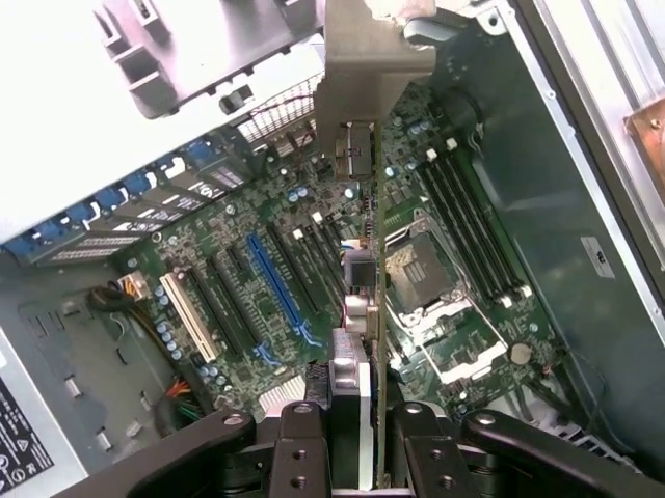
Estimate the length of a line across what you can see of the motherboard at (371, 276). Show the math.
True size ~ 31.2 cm
Opposite edges: (185, 361), (497, 220)
Apparent size = sqrt((497 - 185)**2 + (361 - 220)**2) = 342 px
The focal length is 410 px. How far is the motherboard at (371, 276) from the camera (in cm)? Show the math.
Distance from the camera = focal length * true size / apparent size = 410 * 31.2 / 342 = 37.4 cm
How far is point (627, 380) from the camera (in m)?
0.300
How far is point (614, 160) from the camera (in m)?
0.224
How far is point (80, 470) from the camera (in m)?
0.226
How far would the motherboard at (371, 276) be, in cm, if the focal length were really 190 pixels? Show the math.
Distance from the camera = focal length * true size / apparent size = 190 * 31.2 / 342 = 17.3 cm
